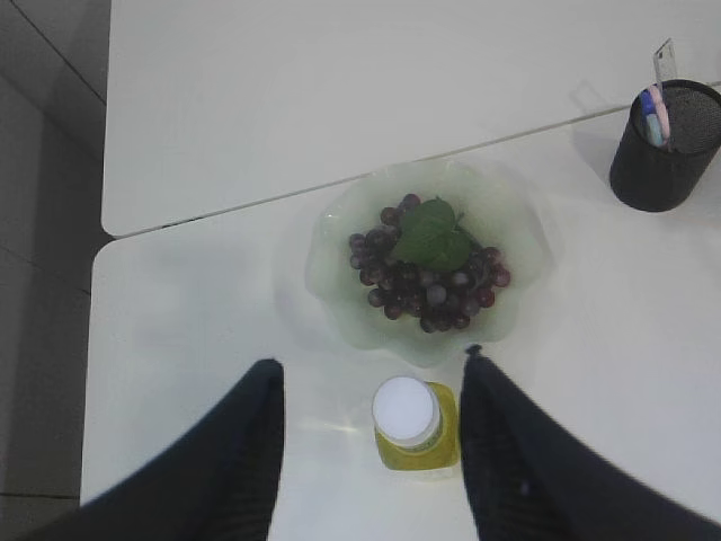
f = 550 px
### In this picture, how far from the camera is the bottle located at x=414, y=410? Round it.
Approx. 33 cm.

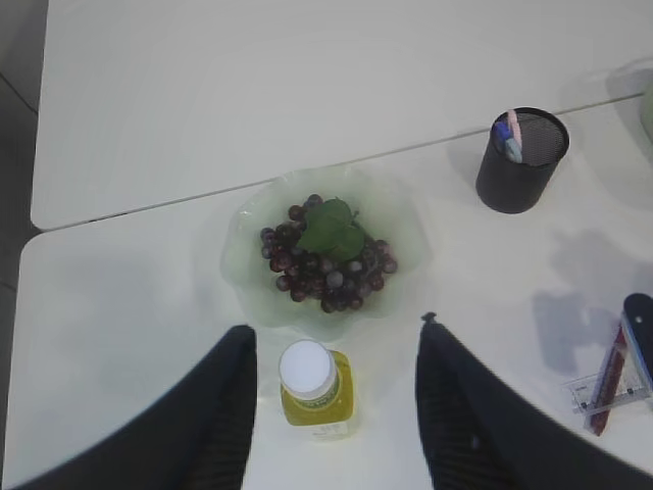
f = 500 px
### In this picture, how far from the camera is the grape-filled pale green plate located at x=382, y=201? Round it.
Approx. 60 cm.

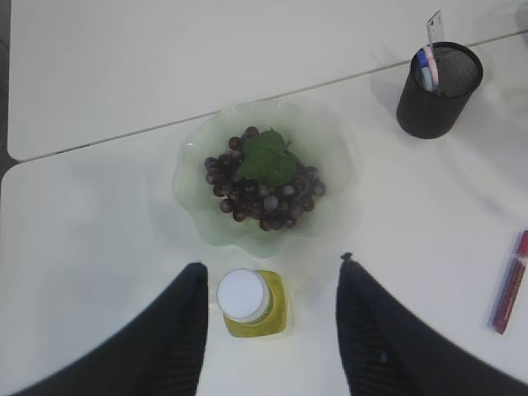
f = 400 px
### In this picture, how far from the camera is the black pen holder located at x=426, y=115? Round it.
Approx. 53 cm.

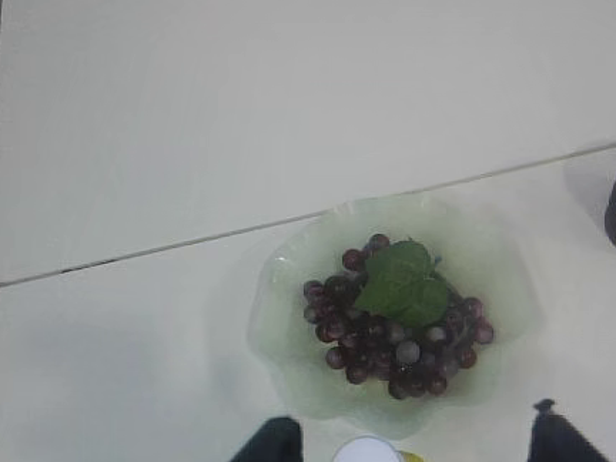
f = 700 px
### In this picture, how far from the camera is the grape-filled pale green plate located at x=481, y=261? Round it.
Approx. 60 cm.

